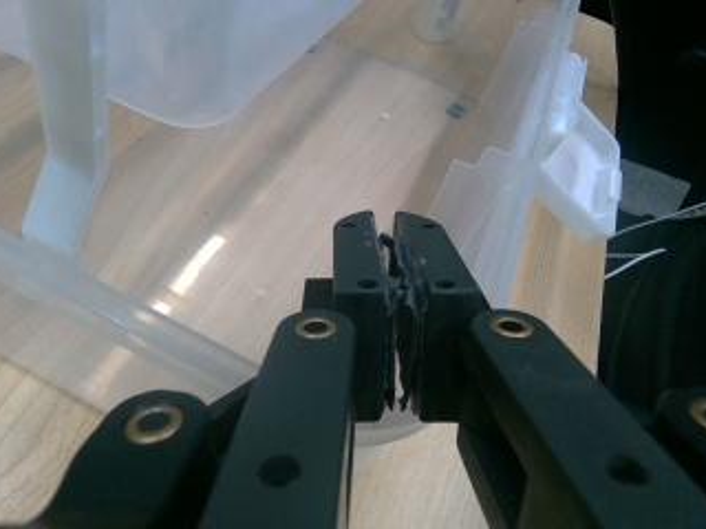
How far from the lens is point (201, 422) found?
0.197 ft

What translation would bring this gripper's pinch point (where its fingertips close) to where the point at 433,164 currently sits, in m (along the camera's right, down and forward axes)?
(0.041, -0.064, 0.186)

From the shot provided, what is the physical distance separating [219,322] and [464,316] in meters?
0.142

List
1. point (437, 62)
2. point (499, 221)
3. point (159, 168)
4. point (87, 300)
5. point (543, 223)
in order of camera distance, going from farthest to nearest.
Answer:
point (437, 62), point (543, 223), point (159, 168), point (499, 221), point (87, 300)

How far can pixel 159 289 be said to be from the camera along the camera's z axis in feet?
0.680

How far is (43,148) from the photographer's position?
243 millimetres

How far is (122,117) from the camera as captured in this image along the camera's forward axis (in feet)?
0.881

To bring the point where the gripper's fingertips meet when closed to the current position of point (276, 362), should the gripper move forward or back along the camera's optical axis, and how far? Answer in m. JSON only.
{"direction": "back", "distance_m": 0.043}

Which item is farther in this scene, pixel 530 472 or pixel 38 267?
pixel 38 267

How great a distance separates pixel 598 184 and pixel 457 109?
0.161 metres

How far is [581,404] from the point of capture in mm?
59

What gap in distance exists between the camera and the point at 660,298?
28.1 centimetres

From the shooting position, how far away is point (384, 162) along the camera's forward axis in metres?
0.290

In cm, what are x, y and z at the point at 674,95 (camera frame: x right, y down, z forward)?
(31.9, -16.8, 47.5)

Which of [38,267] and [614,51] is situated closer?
[38,267]

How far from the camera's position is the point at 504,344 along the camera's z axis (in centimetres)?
7.2

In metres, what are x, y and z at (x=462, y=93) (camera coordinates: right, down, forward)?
(0.081, -0.128, 0.357)

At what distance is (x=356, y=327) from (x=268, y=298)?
0.136 metres

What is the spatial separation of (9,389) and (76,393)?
0.024 metres

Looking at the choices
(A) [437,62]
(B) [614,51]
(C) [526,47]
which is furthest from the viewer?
(B) [614,51]

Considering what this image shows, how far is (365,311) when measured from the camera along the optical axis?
3.32 inches

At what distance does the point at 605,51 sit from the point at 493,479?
1.685 ft

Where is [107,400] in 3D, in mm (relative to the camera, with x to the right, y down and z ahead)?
(-85, 47, 164)

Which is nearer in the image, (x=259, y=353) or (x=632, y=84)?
(x=259, y=353)

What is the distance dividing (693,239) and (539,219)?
110mm

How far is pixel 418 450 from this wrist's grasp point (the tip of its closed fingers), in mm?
105

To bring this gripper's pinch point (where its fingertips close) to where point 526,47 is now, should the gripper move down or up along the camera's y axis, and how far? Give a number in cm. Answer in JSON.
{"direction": "up", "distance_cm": 10.3}
